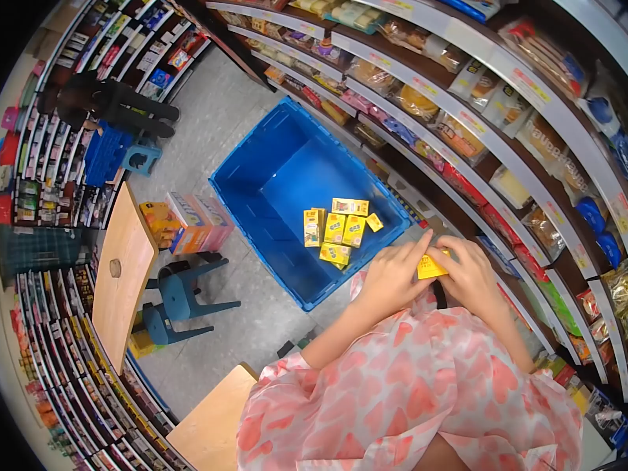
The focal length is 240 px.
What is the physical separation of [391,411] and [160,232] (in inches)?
56.27

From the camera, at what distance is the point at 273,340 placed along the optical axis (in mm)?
1683

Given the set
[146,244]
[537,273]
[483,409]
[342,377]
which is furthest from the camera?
[146,244]

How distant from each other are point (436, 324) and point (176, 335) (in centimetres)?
197.3

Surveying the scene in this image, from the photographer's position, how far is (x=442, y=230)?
1.22 meters

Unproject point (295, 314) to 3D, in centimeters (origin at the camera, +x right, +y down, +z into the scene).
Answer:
(-13.6, 56.2, 164.8)

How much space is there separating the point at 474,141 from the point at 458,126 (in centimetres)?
5.9

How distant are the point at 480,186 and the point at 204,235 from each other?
5.121ft

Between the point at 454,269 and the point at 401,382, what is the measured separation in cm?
17.6

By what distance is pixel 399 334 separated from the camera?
9.51 inches

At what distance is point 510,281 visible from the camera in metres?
0.99

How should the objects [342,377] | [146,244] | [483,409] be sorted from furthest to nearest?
[146,244] → [342,377] → [483,409]

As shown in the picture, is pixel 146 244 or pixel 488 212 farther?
pixel 146 244

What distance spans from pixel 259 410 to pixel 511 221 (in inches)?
29.50

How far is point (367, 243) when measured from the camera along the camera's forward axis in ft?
2.70

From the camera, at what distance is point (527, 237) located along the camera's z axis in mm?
498

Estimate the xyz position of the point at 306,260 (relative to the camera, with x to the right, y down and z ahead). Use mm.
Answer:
(-30, 100, 944)

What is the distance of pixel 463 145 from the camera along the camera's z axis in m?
0.52

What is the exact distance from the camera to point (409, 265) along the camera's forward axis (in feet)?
1.00

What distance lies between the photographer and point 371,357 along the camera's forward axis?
23.8cm

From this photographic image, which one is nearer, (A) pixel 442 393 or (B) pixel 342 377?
(A) pixel 442 393

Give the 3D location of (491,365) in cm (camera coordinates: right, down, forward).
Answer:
(19.0, 14.3, 17.9)
